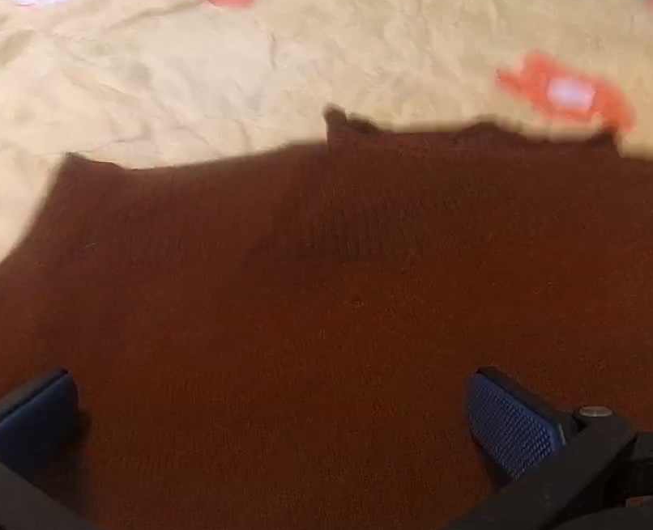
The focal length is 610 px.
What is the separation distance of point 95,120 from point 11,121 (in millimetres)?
47

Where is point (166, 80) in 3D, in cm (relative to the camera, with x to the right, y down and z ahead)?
(-9.2, -10.7, 33.2)

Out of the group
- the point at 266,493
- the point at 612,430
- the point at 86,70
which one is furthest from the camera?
the point at 86,70

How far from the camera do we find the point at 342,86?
13.46 inches

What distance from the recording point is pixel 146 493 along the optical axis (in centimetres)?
14.4

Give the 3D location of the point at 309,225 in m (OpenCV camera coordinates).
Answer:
(-0.006, -0.015, 0.232)

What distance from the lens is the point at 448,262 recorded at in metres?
0.22

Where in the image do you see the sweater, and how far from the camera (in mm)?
[362,307], 202 mm

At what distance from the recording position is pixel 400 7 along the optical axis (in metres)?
0.47

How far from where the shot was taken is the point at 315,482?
15.2 centimetres

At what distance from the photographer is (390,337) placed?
0.19 meters

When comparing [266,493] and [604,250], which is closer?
[266,493]

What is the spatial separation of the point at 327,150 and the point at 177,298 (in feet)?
0.37

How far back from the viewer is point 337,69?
36.0cm

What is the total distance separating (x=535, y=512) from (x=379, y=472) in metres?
0.09

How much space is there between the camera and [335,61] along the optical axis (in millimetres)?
368

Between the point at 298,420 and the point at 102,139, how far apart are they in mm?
183

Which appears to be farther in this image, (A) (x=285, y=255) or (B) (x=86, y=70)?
(B) (x=86, y=70)
